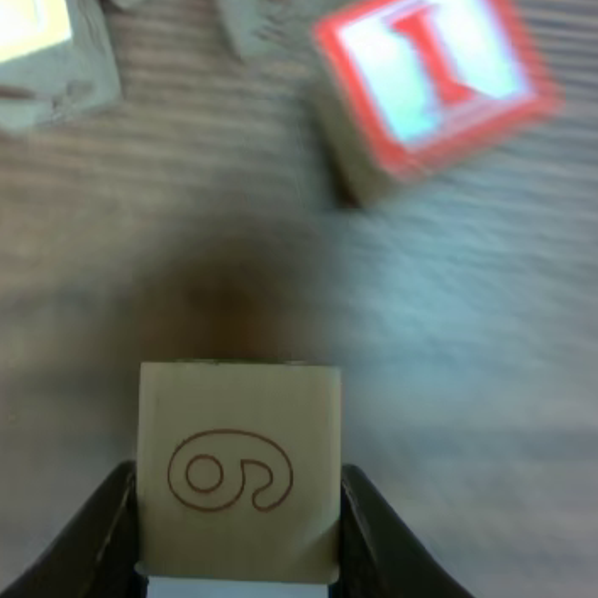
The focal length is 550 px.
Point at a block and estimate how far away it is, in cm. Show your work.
Location: (238, 476)
Edge pixels: (137, 470), (339, 474)
Size in the image = √((339 − 137)² + (474 − 470)²) = 202 px
Actual size ≈ 3.0 cm
Distance from the camera = focal length × actual size / size in the image = 550 × 3.0 / 202 = 8.2 cm
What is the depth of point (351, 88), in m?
0.090
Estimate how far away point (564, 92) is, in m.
0.117
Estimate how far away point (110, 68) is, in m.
0.123
